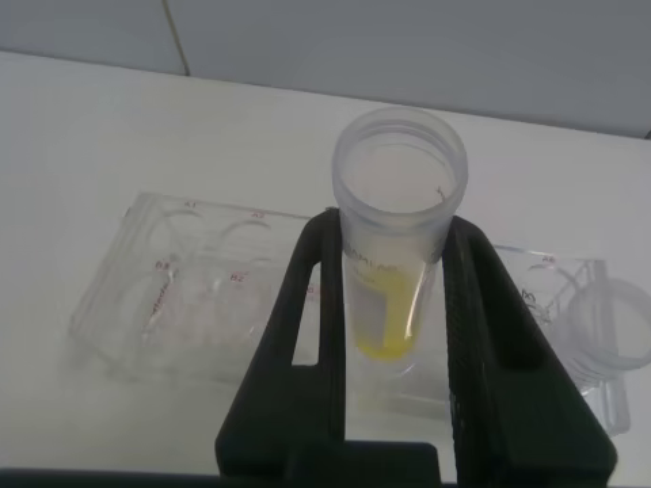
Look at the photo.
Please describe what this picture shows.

A black gripper holds a translucent tube with yellow in its lower part above a clear rack on a white surface, with another clear tube at the right.

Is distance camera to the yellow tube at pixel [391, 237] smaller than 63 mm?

no

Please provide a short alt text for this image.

Black gripper grasping a translucent tube over a clear rack.

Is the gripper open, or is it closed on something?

Closed on a tube.

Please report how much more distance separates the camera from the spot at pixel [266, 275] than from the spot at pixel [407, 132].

177 mm farther.

